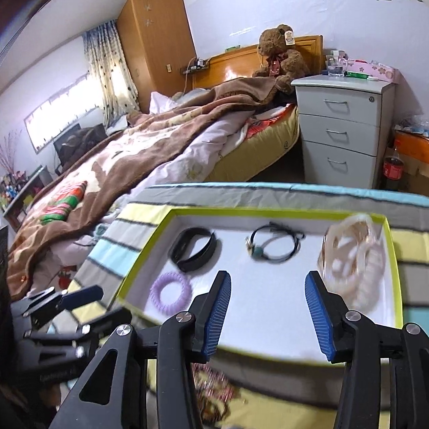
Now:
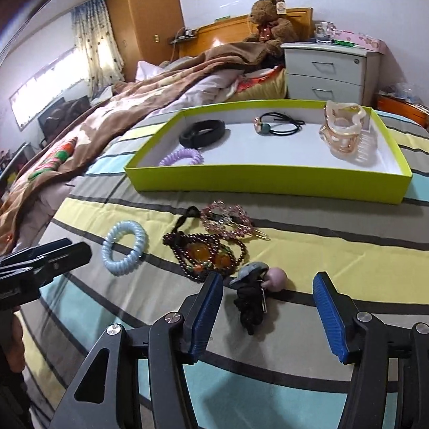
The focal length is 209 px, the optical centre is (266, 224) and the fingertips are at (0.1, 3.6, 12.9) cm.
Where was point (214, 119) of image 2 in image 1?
[205, 227]
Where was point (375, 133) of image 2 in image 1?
[384, 248]
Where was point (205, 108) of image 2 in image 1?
[196, 210]
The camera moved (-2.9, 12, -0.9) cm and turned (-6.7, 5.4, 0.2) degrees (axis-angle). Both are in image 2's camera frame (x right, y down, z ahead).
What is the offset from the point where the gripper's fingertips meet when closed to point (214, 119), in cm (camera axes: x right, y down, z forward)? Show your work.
Match in image 1: (205, 227)
Lens distortion: too large to triangulate
Estimated depth: about 27.1 cm
Right of the camera: about -7.7 cm
Down from the camera: about -15.4 cm
Offset = (right, down, depth) - fingertips = (-7.7, -15.4, 27.1) - (0.1, 3.6, 12.9) = (-7.8, -19.0, 14.2) cm
Between the fingers? no
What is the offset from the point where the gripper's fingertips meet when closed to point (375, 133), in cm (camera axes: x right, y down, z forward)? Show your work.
Match in image 1: (384, 248)
Lens distortion: too large to triangulate
Estimated depth: about 21.4 cm
Right of the camera: about 13.5 cm
Down from the camera: about -11.3 cm
Offset = (right, down, depth) - fingertips = (13.5, -11.3, 21.4) - (0.1, 3.6, 12.9) = (13.4, -14.9, 8.5) cm
Between the fingers? no
